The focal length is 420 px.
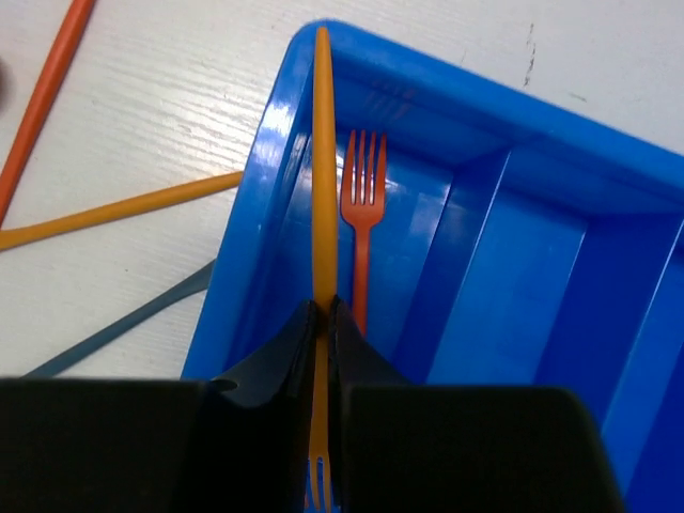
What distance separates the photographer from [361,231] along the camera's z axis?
0.215 m

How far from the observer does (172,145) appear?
0.212 metres

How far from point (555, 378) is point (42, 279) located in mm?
271

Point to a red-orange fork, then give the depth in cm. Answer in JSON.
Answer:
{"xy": [361, 215], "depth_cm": 21.4}

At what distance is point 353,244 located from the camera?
0.219 meters

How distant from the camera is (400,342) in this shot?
0.738 ft

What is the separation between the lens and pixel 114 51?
0.675 feet

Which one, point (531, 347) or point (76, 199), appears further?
point (531, 347)

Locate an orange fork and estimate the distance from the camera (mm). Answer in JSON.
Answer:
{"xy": [322, 160], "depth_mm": 137}

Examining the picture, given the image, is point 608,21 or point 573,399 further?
point 608,21

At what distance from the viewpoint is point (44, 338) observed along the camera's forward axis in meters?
0.215

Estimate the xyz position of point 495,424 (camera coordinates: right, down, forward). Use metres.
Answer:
(0.012, 0.013, 0.032)

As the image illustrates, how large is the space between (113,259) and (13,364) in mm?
76

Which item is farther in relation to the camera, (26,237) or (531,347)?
(531,347)

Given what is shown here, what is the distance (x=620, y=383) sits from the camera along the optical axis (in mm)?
178

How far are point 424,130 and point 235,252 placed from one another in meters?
0.097

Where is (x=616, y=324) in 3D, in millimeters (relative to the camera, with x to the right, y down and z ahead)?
(125, 28, 189)

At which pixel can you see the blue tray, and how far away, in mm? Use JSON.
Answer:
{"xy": [513, 118], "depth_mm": 143}

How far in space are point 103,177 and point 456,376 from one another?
0.704 ft

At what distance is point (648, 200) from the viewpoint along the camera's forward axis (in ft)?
0.571
